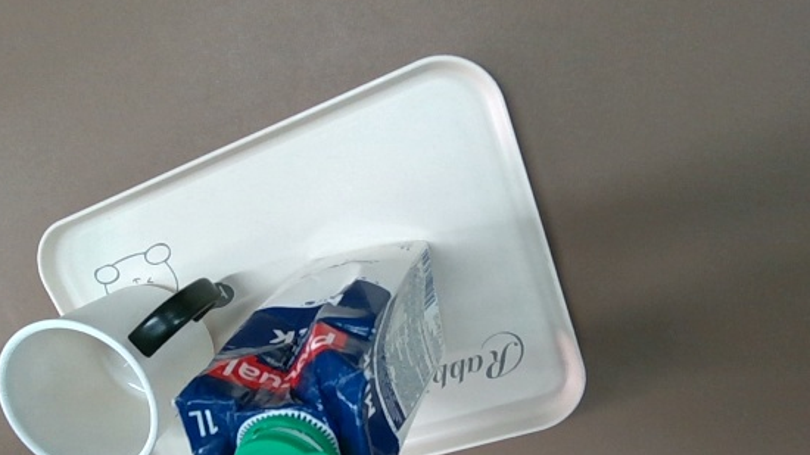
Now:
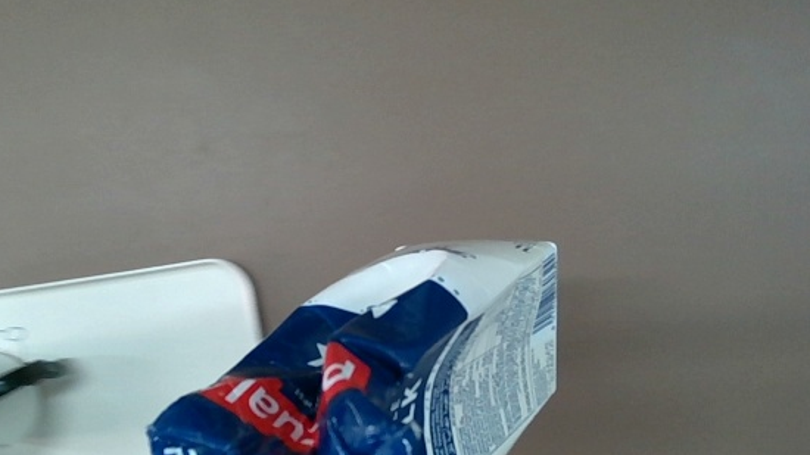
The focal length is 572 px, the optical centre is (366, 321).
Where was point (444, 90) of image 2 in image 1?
out of view
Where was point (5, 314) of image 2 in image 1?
[140, 227]
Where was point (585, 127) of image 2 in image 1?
out of view
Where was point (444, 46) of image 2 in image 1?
out of view
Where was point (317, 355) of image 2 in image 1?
moved
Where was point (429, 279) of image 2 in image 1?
moved
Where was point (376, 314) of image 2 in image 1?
moved
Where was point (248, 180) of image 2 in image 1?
out of view
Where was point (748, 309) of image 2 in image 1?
out of view
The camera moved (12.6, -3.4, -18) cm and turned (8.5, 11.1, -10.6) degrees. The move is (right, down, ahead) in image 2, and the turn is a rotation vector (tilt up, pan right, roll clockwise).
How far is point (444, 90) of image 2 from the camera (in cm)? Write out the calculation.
In image 1: out of view, so can't triangulate
Depth ≈ 46.4 cm
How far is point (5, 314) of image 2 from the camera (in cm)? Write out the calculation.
In image 1: (140, 227)
Lens distortion: small
Without the rotation = (140, 227) rotated by (-8.5, -11.1, 10.6) degrees = (22, 254)
Parallax in y = 254 - 314 = -60 px
Pixels from centre = 254 - 321 = -67 px
Depth = (focal length · move down - pixels from centre · move ahead) / parallax = (572 · (-3.4) - (-67) · (-18)) / (-60) = (-1944.8 - 1206) / (-60) = -3150.8 / (-60) = 52.5 cm
